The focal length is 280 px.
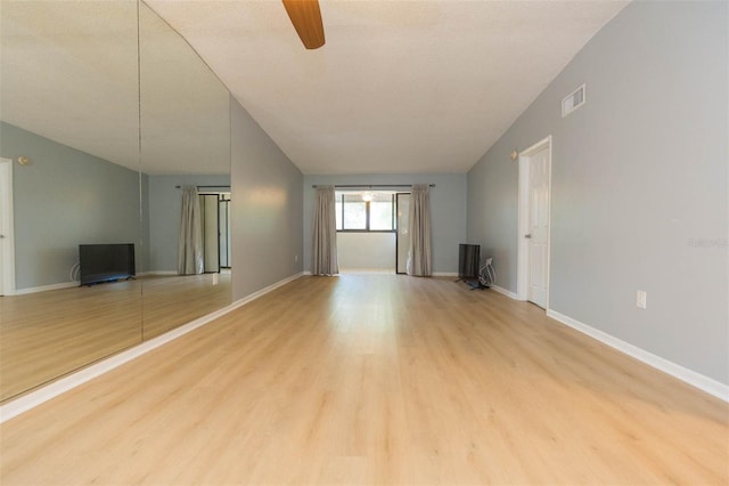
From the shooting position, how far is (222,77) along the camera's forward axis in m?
2.96

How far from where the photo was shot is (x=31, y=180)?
1629 mm

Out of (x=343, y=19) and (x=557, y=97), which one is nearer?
(x=343, y=19)

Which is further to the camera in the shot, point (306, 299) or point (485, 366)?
point (306, 299)

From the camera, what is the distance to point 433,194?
6.68 meters

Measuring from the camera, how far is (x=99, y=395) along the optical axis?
59.1 inches

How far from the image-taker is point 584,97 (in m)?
2.48

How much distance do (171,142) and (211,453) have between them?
2462mm

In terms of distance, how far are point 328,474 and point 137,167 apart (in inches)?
97.8

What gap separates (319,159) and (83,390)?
4.75 meters

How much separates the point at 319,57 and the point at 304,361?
2.58m

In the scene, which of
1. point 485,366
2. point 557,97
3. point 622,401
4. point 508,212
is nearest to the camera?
point 622,401

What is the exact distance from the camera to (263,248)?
429 centimetres

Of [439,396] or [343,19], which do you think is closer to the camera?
[439,396]

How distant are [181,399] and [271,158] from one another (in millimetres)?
3853

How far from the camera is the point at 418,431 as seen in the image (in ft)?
4.01

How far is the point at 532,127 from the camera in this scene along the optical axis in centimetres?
342

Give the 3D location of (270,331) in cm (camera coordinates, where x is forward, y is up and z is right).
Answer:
(256, -79, -84)

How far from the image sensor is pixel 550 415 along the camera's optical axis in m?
1.34

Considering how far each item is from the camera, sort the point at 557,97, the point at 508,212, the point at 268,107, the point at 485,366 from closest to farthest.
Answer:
the point at 485,366
the point at 557,97
the point at 268,107
the point at 508,212

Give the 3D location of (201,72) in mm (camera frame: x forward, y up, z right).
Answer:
(2746, 1642, -1576)

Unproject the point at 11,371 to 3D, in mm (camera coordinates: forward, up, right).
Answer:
(1490, -670, -1844)

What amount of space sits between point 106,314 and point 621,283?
12.4 ft
